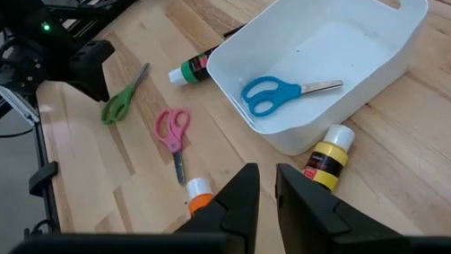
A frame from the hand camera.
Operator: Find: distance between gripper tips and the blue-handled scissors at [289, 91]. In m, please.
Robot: 0.255
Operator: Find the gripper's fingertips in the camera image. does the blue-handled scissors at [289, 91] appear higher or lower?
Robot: higher
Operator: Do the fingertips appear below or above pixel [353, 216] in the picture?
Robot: above
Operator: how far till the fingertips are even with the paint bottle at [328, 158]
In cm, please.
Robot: 15.4
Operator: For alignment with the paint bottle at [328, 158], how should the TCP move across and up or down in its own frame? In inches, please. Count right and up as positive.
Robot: (2.9, -2.8)
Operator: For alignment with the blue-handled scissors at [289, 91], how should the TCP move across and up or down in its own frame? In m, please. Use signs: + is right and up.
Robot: (0.047, -0.030)
